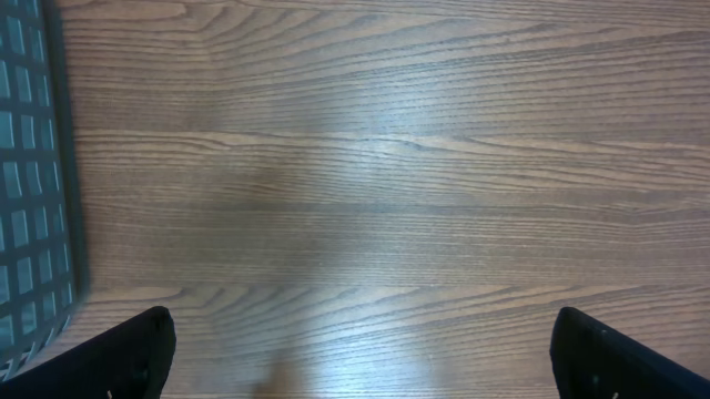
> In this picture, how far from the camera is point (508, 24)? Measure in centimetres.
37.0 cm, roughly.
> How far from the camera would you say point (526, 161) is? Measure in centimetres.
It's roughly 38.7 cm from the lens.
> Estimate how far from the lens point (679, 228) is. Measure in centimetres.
Close to 40.8 cm.
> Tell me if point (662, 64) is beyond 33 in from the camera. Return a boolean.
false
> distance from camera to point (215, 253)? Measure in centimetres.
Depth: 37.7 cm.
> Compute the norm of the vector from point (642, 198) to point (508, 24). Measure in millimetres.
Somewhere around 246 mm.
